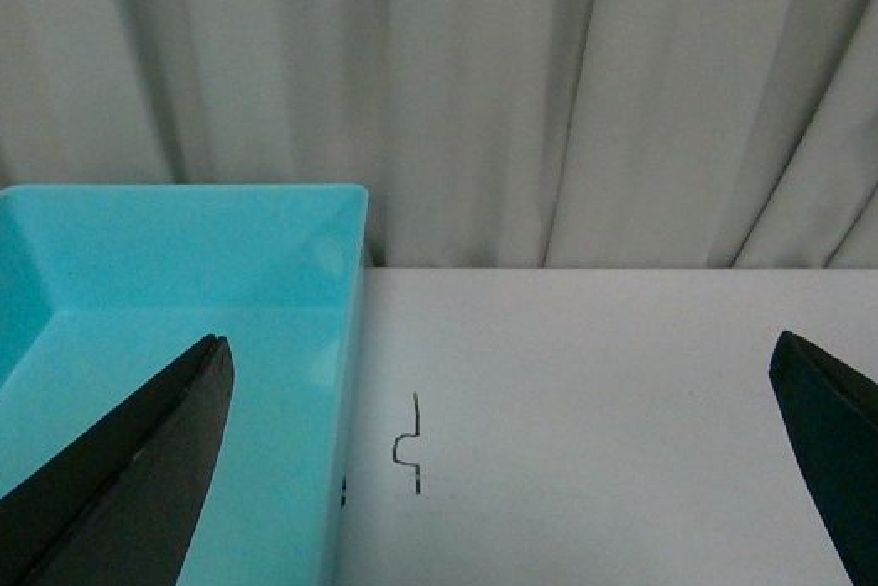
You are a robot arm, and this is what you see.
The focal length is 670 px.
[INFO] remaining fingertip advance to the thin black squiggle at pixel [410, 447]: 19.1 centimetres
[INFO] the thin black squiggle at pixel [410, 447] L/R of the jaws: left
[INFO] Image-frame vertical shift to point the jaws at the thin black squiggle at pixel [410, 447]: down
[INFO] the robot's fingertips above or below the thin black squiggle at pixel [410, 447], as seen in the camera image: above
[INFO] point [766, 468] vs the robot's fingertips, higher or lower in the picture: lower
